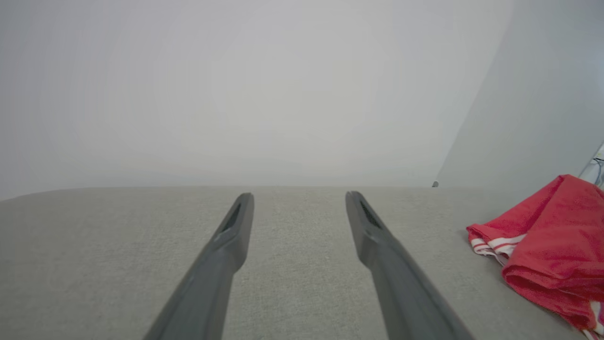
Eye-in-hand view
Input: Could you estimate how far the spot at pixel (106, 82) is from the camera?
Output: 38.2 cm, roughly.
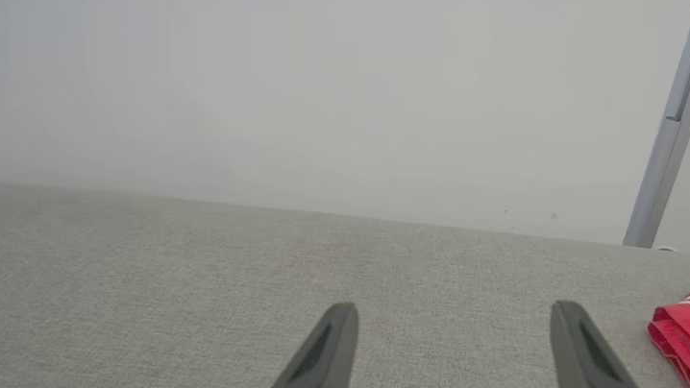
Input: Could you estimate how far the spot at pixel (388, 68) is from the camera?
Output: 58.0 cm, roughly.
